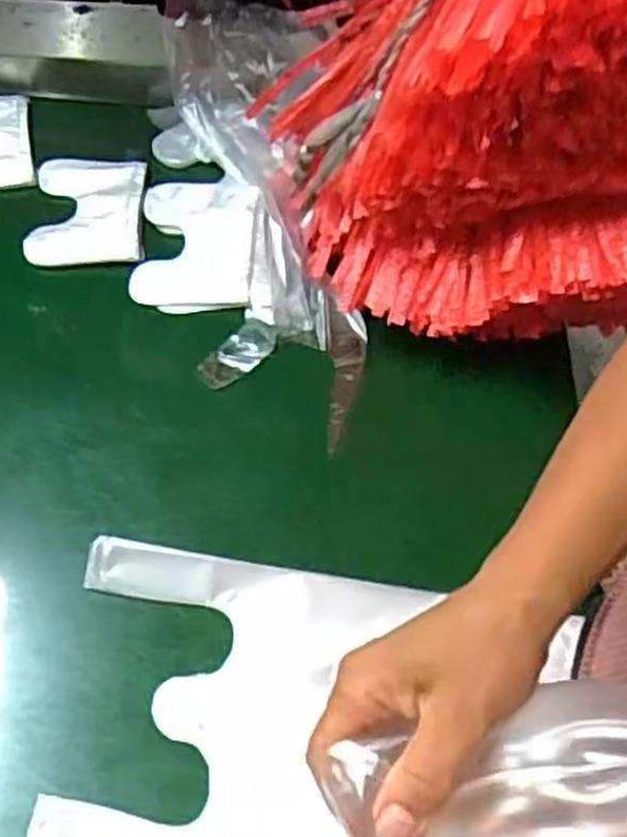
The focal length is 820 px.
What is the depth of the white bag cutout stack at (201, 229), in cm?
70.4
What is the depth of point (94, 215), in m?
0.720
